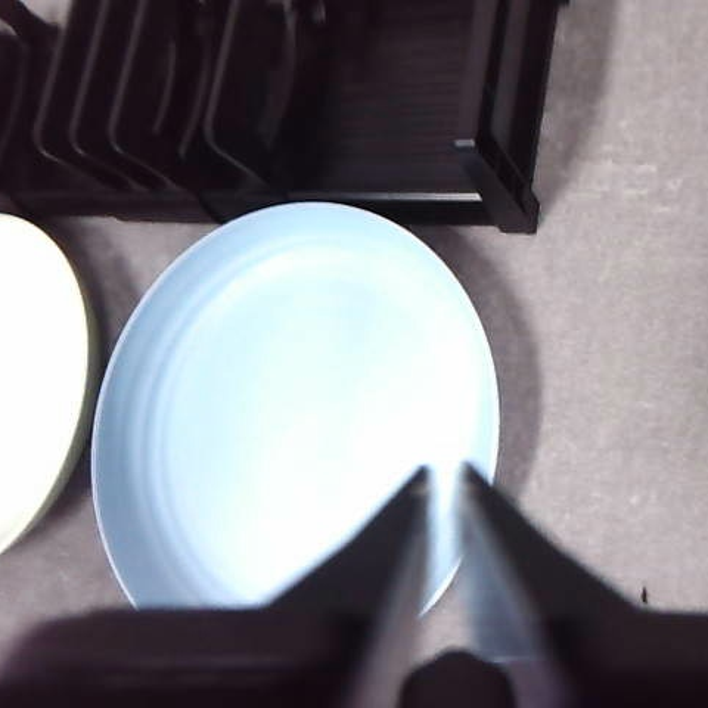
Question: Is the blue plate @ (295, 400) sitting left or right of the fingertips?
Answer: left

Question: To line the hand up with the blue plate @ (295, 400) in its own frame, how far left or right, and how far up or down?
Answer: Left by 7.1 cm / down by 6.3 cm.

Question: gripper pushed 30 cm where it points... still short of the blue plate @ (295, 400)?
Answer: No.

